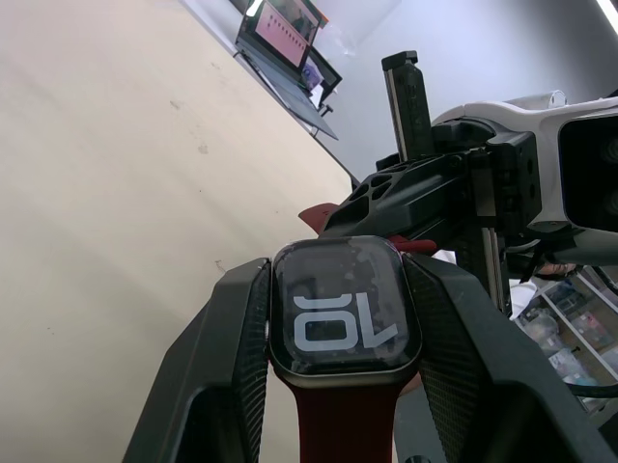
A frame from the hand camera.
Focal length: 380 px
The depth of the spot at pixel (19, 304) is 12.2 centimeters.
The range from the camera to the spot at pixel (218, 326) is 6.8 centimeters.
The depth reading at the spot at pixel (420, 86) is 16.0 centimeters.
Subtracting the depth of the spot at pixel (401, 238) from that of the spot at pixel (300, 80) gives 117.7 centimeters.
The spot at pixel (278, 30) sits 102.0 centimeters from the camera.
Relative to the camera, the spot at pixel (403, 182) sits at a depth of 12.2 centimeters.
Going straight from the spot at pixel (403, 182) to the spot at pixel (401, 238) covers 1.8 centimeters.
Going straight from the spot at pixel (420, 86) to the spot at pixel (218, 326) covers 13.6 centimeters.
